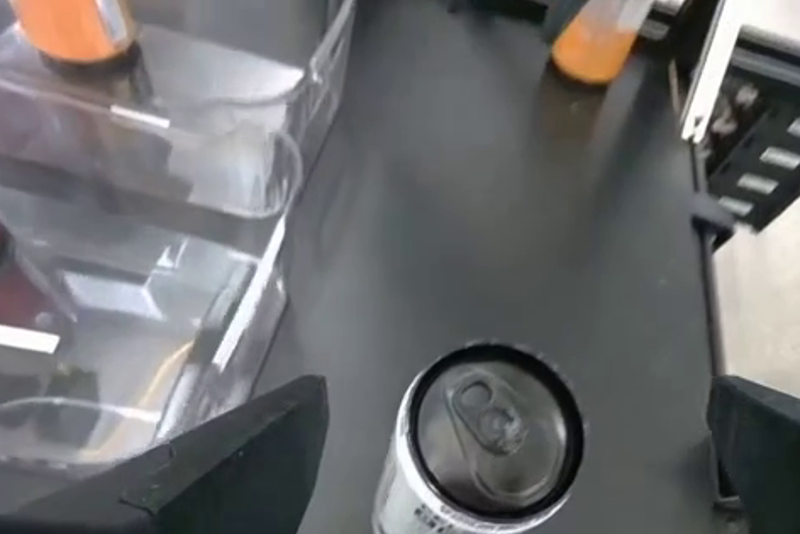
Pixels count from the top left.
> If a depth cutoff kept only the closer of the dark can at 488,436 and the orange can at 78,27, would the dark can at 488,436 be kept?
yes
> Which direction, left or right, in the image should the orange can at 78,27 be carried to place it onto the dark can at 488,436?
right
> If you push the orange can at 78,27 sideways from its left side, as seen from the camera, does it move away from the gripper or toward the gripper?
toward the gripper
